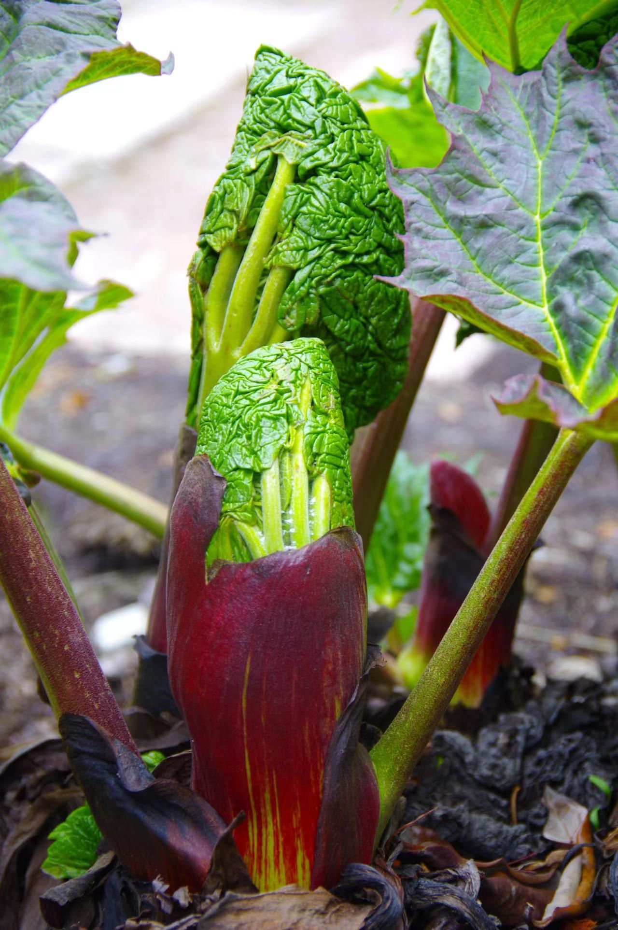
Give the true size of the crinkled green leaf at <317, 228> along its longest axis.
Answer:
12.6 cm
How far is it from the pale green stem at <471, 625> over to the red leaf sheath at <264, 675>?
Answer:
6.5 cm
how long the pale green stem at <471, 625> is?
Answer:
13.7 cm
